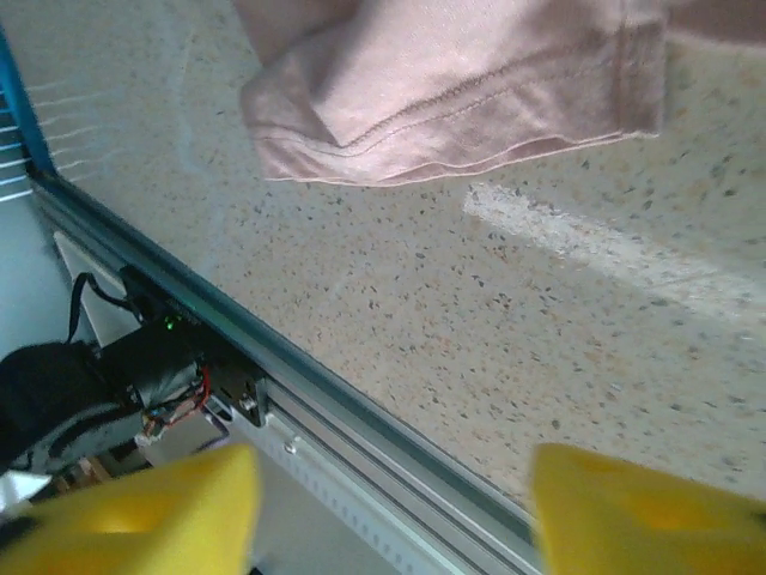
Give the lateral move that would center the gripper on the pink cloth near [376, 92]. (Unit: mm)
Left 5 mm.
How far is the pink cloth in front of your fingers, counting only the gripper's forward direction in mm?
About 100 mm.
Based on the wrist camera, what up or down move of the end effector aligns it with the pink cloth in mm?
Up 63 mm.
